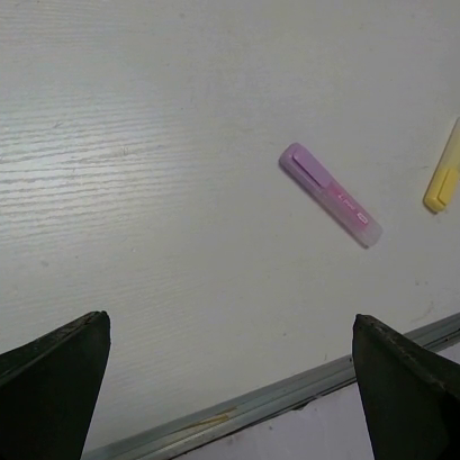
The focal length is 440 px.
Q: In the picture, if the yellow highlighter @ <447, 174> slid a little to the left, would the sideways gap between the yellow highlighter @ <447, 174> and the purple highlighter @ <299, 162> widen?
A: no
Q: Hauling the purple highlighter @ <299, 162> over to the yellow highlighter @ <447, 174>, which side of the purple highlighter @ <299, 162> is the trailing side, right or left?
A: left
